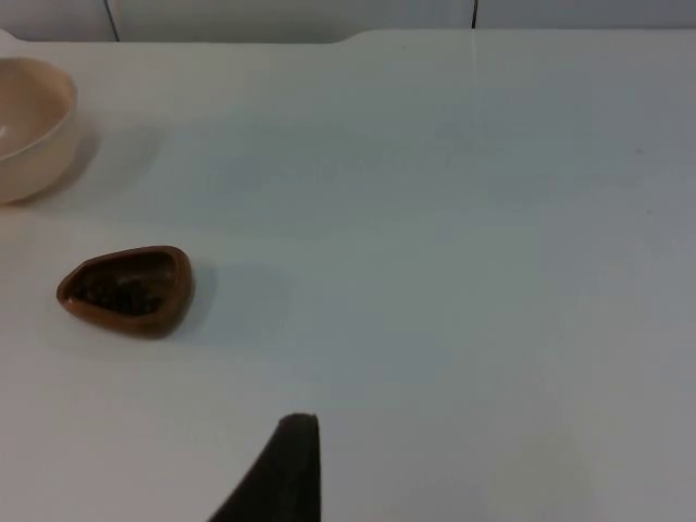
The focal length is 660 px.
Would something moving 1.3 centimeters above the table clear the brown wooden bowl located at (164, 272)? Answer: No
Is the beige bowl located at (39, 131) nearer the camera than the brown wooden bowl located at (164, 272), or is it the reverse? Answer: brown wooden bowl
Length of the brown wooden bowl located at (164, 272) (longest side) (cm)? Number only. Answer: 9.6
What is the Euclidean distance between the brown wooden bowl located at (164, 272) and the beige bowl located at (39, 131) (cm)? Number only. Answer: 22.6
